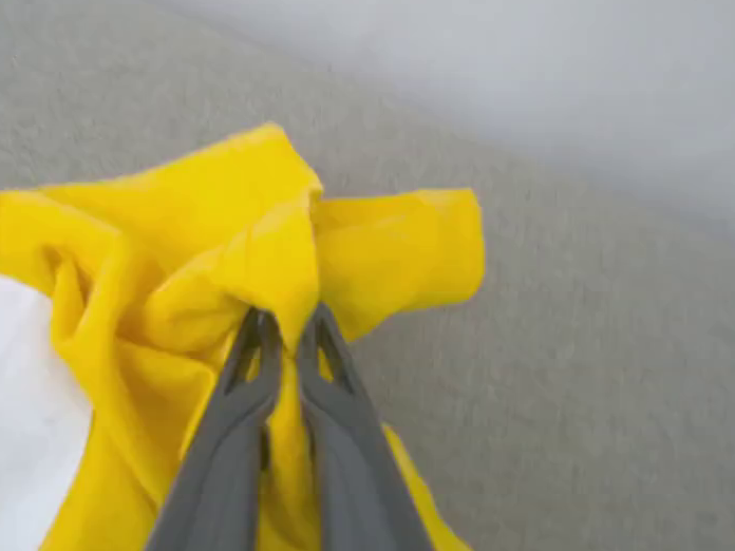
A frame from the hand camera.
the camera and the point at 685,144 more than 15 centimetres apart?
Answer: yes
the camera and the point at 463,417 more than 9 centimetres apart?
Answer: yes
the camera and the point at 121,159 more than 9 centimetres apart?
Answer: yes
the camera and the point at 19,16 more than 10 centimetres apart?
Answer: yes
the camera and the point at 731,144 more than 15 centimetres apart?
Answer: yes
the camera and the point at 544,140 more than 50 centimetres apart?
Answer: no
